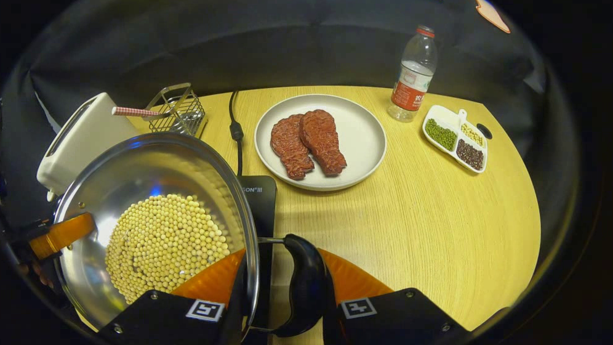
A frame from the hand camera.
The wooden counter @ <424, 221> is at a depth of 23.5 centimeters.
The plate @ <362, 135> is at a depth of 31.8 centimeters.
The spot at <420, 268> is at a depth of 19.7 centimeters.
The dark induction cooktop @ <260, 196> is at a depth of 19.5 centimeters.
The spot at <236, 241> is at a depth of 14.5 centimeters.
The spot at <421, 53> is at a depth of 22.1 centimeters.
